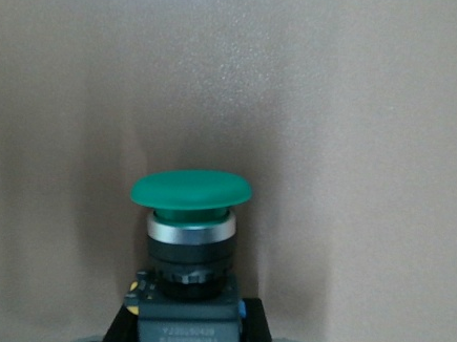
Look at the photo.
### Longest side of the green-capped button — how long (inches)?
Around 1.5 inches, longest side.

### In this picture, how far from the camera is the green-capped button (inches)?
4.8 inches from the camera.

